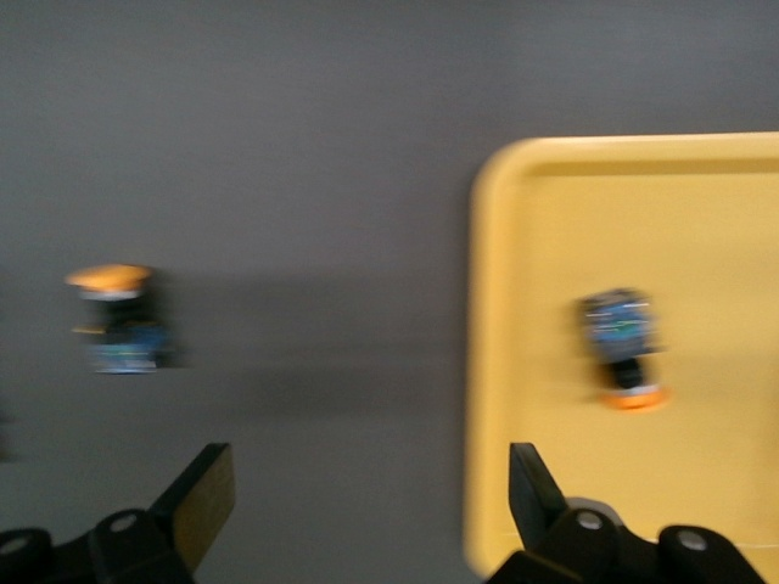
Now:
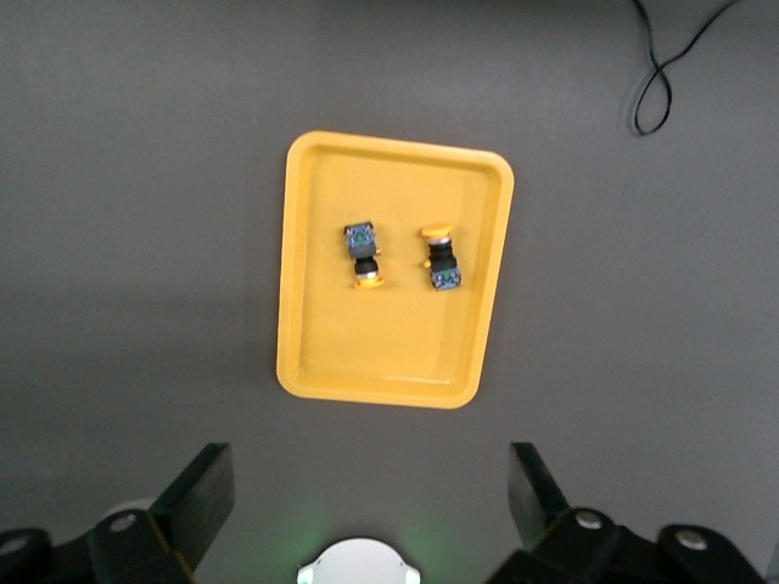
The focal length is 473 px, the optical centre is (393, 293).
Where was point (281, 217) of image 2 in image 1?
[464, 295]
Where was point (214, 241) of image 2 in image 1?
[353, 345]
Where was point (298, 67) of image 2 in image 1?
[485, 22]
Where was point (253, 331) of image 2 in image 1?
[423, 480]
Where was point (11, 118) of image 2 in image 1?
[35, 187]
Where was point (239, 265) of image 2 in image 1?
[395, 380]
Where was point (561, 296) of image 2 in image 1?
out of view
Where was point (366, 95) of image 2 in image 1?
[619, 54]
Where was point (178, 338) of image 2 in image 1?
[306, 494]
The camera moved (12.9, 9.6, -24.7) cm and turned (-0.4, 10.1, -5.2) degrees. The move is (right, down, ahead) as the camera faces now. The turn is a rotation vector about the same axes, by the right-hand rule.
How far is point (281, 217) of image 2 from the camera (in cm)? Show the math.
Match in image 1: (464, 295)
Lens distortion: small
With the camera's turn undone = (464, 295) rotated by (0.4, -10.1, 5.2) degrees = (380, 294)
Disparity in x = 380 - 281 = 99 px
Pixels from centre = 380 - 393 = -13 px
Depth = (focal length · move right - pixels from centre · move ahead) / disparity = (473 · 12.9 - (-13) · (-24.7)) / 99 = (6101.7 - 321.1) / 99 = 5780.6 / 99 = 58.4 cm
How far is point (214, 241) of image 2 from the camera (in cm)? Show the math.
Match in image 1: (353, 345)
Lens distortion: small
With the camera's turn undone = (353, 345) rotated by (0.4, -10.1, 5.2) degrees = (262, 335)
Disparity in y = 335 - 241 = 94 px
Pixels from centre = 335 - 293 = 42 px
Depth = (focal length · move down - pixels from centre · move ahead) / disparity = (473 · 9.6 - 42 · (-24.7)) / 94 = (4540.8 - (-1037.4)) / 94 = 5578.2 / 94 = 59.3 cm
